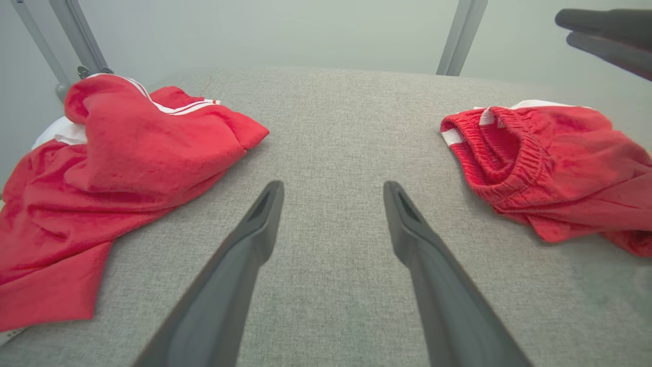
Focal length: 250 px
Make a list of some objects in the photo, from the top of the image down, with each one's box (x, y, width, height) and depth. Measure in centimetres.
- red garment: [0, 74, 268, 257]; 15.0 cm
- red garment: [441, 107, 211, 149]; 17.0 cm

